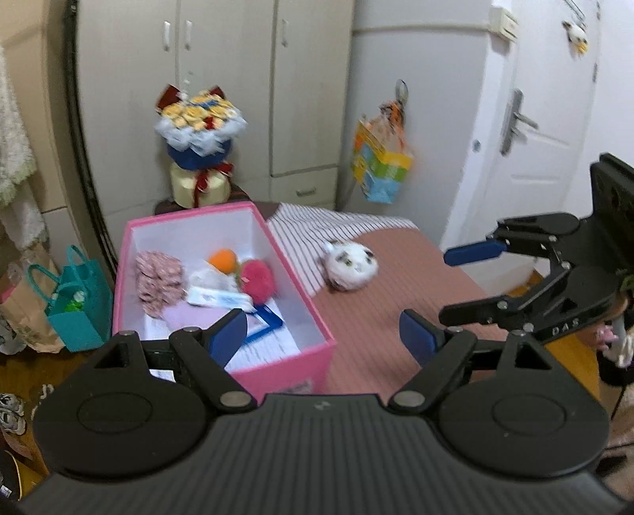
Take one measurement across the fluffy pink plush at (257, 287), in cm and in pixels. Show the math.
Physical size ≈ 6.3 cm
Edge pixels: (252, 259), (261, 305)
Apparent size = √((261 − 252)² + (305 − 259)²) = 47 px
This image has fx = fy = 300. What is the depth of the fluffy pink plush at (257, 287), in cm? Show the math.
Depth = focal length × physical size / apparent size = 300 × 6.3 / 47 = 40.2 cm
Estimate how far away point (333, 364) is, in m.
0.354
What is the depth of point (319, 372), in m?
0.272
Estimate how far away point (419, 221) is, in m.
0.979
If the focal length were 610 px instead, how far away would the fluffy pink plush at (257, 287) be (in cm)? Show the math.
Depth = focal length × physical size / apparent size = 610 × 6.3 / 47 = 81.8 cm
